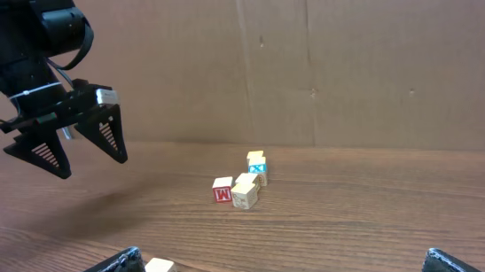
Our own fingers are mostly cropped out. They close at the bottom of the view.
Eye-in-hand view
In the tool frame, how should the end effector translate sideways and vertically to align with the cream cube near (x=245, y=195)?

left: 5.7 cm, down: 16.4 cm

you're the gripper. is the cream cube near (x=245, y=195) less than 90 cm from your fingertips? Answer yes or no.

yes

